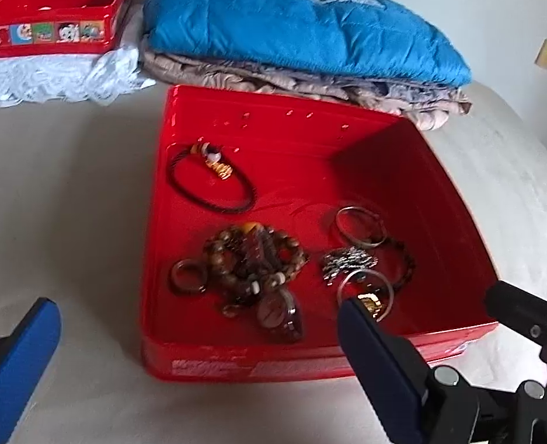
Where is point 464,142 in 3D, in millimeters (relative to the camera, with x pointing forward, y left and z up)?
(502, -310, 118)

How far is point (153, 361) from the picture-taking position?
171 mm

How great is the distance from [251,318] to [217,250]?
0.176 ft

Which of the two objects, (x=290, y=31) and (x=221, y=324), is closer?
(x=221, y=324)

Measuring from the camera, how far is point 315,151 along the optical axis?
36.7 cm

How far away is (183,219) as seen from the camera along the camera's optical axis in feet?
0.912

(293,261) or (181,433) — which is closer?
(181,433)

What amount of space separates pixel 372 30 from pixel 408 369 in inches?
17.82

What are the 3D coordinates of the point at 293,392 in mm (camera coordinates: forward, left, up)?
(212, -17, -108)

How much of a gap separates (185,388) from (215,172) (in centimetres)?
19.4

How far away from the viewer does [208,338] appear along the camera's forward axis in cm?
22.1

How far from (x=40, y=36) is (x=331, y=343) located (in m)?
0.478

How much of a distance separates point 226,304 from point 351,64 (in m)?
0.335

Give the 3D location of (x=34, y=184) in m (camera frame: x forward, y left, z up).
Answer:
(0.257, 0.203, 0.031)

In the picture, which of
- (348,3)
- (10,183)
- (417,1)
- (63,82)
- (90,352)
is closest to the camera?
(90,352)

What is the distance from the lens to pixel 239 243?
0.850 ft

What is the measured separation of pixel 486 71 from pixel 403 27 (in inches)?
21.17

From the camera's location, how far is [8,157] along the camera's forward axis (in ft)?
0.876

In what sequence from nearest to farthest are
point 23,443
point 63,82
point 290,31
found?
point 23,443
point 63,82
point 290,31

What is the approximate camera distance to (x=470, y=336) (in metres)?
0.212

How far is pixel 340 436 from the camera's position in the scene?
0.199 metres

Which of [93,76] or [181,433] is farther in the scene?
[93,76]

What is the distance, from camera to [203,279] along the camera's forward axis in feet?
0.794
